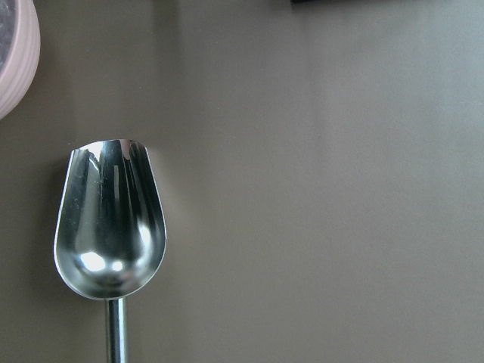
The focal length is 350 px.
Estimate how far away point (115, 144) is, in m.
0.340
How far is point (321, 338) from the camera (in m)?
0.364
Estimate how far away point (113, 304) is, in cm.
31.0
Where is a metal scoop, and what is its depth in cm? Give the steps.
Location: (110, 234)
Opposite edges: (54, 241), (162, 257)
Size in pixels = √((162 - 54)² + (257 - 241)²) = 109 px
Actual size ≈ 9.7 cm
Depth = focal length · actual size / size in pixels = 350 · 9.7 / 109 = 31.1 cm
